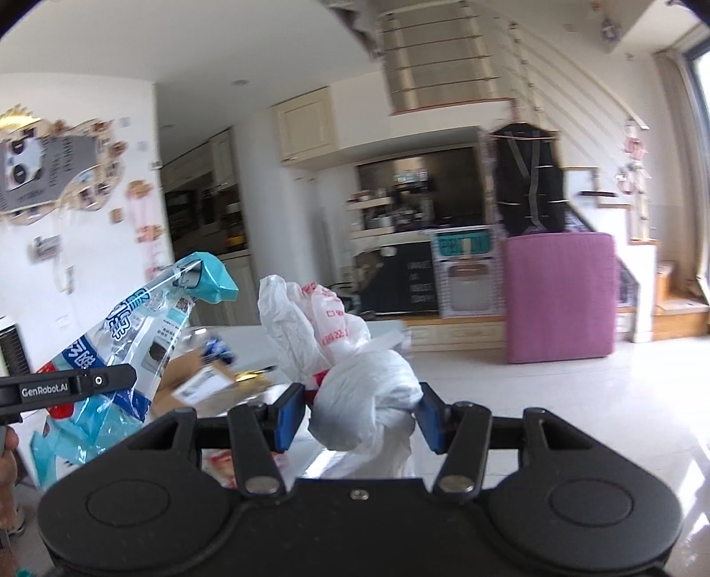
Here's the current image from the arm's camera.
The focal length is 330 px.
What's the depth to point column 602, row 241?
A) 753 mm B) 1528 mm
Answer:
B) 1528 mm
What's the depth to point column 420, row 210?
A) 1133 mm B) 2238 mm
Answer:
B) 2238 mm
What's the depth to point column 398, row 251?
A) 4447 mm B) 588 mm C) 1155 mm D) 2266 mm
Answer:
D) 2266 mm
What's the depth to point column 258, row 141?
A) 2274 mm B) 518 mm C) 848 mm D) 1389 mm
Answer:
A) 2274 mm
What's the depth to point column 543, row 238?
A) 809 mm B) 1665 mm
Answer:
B) 1665 mm
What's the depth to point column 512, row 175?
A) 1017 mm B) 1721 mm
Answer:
B) 1721 mm
